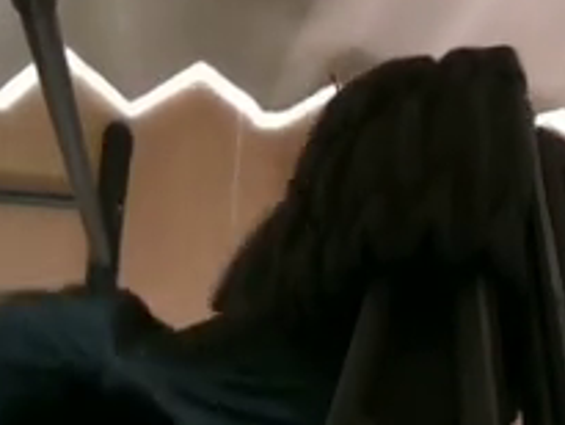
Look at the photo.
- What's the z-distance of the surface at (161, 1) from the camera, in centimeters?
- About 111.9 cm from the camera.
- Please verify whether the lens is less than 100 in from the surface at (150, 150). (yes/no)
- Yes
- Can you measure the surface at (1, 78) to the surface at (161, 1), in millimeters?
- Straight line: 311 mm.
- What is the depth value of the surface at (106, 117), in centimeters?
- Maybe 137.3 cm.
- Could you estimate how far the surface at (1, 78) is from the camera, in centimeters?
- Around 131.0 cm.
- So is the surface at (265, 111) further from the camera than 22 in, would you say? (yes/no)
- Yes
